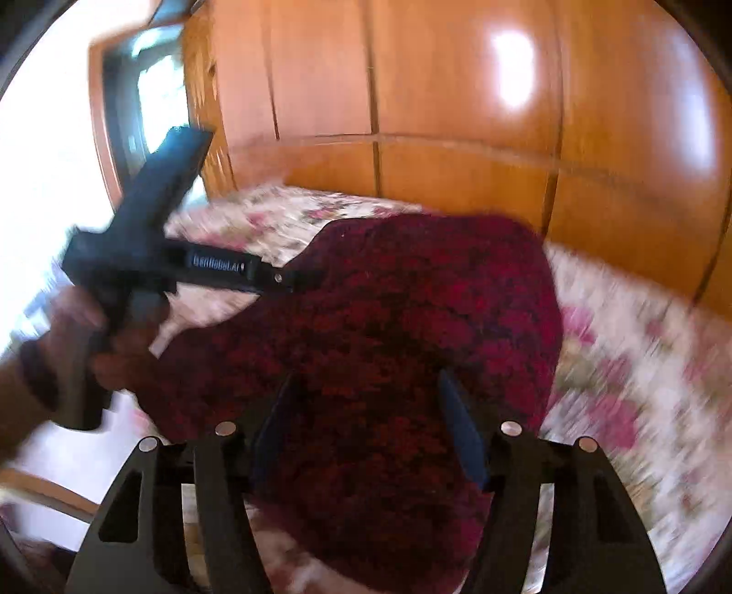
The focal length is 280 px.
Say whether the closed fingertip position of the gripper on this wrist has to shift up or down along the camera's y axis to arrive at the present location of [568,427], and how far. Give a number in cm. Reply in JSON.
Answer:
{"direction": "down", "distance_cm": 5.6}

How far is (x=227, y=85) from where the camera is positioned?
28.66 inches

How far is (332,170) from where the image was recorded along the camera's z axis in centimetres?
70.1

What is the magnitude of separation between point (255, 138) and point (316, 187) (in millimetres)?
344

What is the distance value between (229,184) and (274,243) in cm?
87.0

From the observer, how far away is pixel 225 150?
0.949 meters

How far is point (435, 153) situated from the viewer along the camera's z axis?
0.511m

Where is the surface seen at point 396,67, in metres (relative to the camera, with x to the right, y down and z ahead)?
(0.064, -0.501, 0.430)

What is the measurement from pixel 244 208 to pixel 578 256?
71.0 cm

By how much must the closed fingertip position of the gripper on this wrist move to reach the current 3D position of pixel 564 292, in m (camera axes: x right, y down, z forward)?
(0.240, -0.053, 0.150)

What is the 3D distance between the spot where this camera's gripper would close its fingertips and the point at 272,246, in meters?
0.368

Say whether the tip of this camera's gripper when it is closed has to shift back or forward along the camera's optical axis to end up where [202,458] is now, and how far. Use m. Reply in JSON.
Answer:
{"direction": "back", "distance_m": 0.070}

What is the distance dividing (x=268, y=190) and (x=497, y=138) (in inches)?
23.93

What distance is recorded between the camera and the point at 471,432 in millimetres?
79

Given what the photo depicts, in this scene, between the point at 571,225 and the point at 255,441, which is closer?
the point at 255,441

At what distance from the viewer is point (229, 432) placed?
7.2cm

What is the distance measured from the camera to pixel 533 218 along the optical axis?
451 millimetres

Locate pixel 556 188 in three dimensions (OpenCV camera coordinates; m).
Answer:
(0.344, -0.211, 0.391)

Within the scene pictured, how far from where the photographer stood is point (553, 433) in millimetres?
156

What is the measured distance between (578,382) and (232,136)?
4.046 feet

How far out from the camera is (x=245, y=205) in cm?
63.8

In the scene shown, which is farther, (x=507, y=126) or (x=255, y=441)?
(x=507, y=126)

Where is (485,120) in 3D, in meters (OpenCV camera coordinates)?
(0.222, -0.344, 0.406)

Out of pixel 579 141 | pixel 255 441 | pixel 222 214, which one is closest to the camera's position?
pixel 255 441

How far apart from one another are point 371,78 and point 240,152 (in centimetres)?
65.4

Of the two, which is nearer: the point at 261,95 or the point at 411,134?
the point at 411,134

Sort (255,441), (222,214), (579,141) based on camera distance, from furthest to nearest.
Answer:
(222,214) → (579,141) → (255,441)
